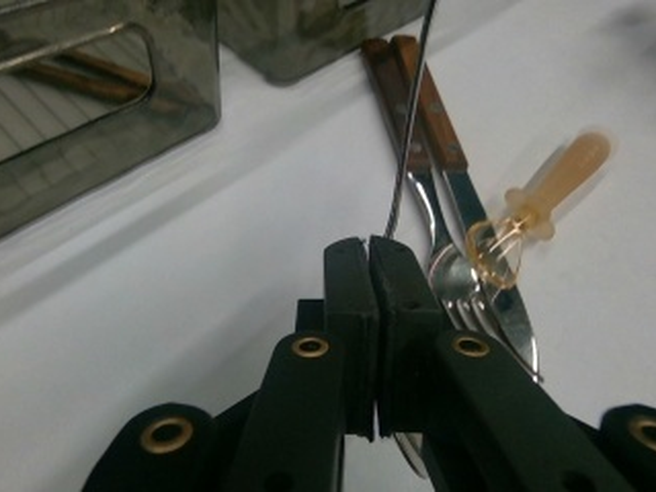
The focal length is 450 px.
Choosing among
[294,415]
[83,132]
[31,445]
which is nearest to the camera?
[294,415]

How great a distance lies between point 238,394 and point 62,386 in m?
0.055

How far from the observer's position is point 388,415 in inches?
3.22

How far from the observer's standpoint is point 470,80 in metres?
0.263

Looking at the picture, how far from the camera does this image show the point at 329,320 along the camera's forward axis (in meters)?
0.080

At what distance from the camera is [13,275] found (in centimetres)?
15.7

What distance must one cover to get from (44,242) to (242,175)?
82 mm

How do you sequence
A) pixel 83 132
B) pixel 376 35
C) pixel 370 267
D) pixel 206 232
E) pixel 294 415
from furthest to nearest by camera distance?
pixel 376 35 > pixel 206 232 > pixel 83 132 > pixel 370 267 > pixel 294 415

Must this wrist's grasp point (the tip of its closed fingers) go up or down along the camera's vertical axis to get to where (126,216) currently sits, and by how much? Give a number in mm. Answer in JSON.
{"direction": "up", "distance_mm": 19}

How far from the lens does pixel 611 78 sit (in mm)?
288

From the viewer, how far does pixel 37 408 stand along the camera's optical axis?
135mm

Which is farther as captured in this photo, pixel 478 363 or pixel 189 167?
pixel 189 167

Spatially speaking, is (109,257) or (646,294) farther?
(646,294)

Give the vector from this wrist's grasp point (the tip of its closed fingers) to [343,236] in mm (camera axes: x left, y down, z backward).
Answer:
(2, -11, -74)

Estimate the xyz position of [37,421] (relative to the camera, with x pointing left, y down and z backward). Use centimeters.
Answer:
(8.8, 5.3, -13.3)

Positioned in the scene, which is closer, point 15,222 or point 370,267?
point 370,267

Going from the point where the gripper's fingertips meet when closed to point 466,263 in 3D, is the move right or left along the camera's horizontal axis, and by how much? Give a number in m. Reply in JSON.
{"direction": "right", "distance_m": 0.048}

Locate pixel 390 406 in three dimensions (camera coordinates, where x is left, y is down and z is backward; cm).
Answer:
(-1.1, 3.0, -8.2)

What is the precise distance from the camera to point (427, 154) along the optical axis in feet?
0.698

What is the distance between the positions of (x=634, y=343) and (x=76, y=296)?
0.215 m

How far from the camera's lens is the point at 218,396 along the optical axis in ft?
0.475

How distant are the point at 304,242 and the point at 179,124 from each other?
7.6cm

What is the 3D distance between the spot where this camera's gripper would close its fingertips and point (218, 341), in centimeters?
6.8

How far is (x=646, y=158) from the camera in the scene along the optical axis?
0.247 metres

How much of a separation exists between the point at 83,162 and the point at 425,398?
0.502 feet

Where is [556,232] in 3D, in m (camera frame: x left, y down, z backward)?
(-0.106, -0.006, -0.206)

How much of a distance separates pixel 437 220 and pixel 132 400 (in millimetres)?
136
